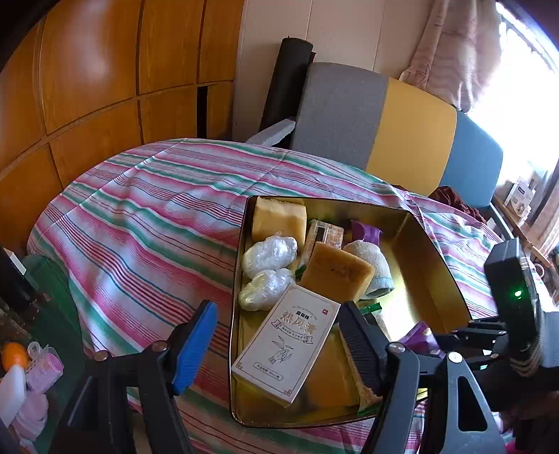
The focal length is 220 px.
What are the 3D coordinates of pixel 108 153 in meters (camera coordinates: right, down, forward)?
(-0.593, -0.272, 0.550)

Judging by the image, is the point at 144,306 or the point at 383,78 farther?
the point at 383,78

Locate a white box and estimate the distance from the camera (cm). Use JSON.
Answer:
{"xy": [286, 344], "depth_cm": 14.6}

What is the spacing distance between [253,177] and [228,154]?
138 millimetres

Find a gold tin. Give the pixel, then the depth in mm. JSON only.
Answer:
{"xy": [430, 252], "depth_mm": 268}

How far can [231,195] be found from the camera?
387 millimetres

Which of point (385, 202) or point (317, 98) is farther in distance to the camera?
point (317, 98)

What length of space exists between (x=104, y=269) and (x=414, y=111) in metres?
1.16

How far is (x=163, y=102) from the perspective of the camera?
0.71 metres

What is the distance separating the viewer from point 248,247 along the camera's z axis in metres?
0.28

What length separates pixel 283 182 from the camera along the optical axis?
445mm

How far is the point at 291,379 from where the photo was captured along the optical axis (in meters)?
0.12

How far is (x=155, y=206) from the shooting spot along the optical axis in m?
0.34

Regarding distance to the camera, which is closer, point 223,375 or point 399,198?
point 223,375

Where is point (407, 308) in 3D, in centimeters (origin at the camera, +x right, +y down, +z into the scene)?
(17.4, 10.6, 24.0)

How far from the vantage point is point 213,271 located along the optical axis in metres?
0.26

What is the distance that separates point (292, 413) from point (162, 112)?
102.4cm

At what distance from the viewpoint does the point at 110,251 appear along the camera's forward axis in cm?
24.1

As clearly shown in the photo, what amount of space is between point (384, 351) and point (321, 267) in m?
0.16
